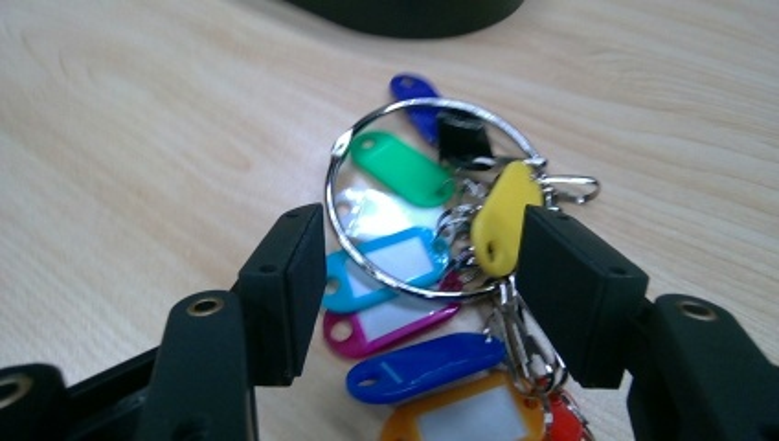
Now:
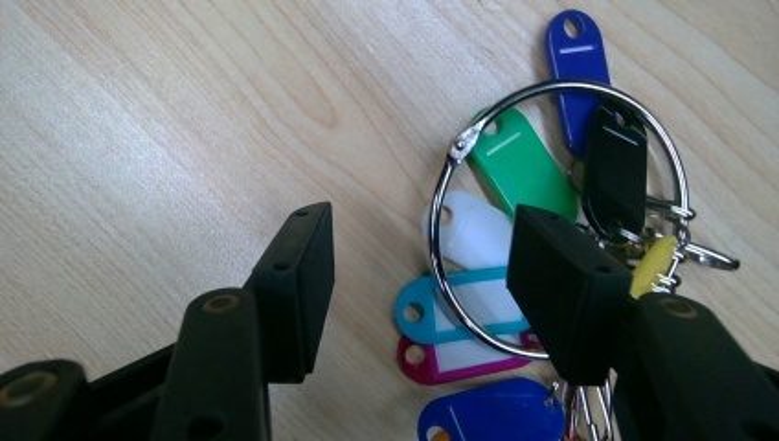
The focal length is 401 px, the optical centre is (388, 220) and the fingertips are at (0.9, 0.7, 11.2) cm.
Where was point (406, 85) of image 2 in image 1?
[302, 135]
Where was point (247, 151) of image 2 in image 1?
[178, 198]
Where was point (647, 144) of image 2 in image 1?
[486, 130]
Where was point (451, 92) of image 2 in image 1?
[334, 132]
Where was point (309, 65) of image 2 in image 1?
[227, 137]
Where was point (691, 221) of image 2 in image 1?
[545, 166]
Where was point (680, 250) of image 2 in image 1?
[547, 187]
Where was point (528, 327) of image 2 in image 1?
[441, 276]
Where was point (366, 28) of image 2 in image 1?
[268, 111]
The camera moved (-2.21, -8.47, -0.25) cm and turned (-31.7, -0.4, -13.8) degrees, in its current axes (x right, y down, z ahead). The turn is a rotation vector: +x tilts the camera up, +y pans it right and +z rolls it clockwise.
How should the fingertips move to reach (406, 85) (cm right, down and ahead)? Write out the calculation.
In image 1: (302, 135)
Lens distortion: small
Without the rotation = (302, 135) rotated by (31.7, 0.4, 13.8) degrees = (339, -189)
Shift in y = -189 − 85 = -274 px
Pixels from centre = -189 − 220 = -409 px
Depth = (focal length × move down − pixels from centre × move ahead) ÷ shift = (401 × (-8.47) − (-409) × (-0.25)) ÷ (-274) = (-3396.47 − 102.25) ÷ (-274) = -3498.72 ÷ (-274) = 12.8 cm
Right of the camera = (x − centre x) × depth ÷ focal length = (406 − 388) × 12.8 ÷ 401 = 0.6 cm
Down from the camera = (y − centre y) × depth ÷ focal length = (85 − 220) × 12.8 ÷ 401 = -4.3 cm
From the fingertips = (right, down, depth) − fingertips = (0.6, -4.3, 12.8) − (0.9, 0.7, 11.2) = (-0.3, -5.0, 1.6) cm
Between the fingers? no
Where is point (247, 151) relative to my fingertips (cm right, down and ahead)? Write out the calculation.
In image 1: (178, 198)
Lens distortion: small
Without the rotation = (178, 198) rotated by (31.7, 0.4, 13.8) degrees = (173, -126)
Shift in y = -126 − 151 = -277 px
Pixels from centre = -126 − 220 = -346 px
Depth = (focal length × move down − pixels from centre × move ahead) ÷ shift = (401 × (-8.47) − (-346) × (-0.25)) ÷ (-277) = (-3396.47 − 86.5) ÷ (-277) = -3482.97 ÷ (-277) = 12.6 cm
Right of the camera = (x − centre x) × depth ÷ focal length = (247 − 388) × 12.6 ÷ 401 = -4.4 cm
Down from the camera = (y − centre y) × depth ÷ focal length = (151 − 220) × 12.6 ÷ 401 = -2.2 cm
From the fingertips = (right, down, depth) − fingertips = (-4.4, -2.2, 12.6) − (0.9, 0.7, 11.2) = (-5.3, -2.9, 1.4) cm
Between the fingers? no
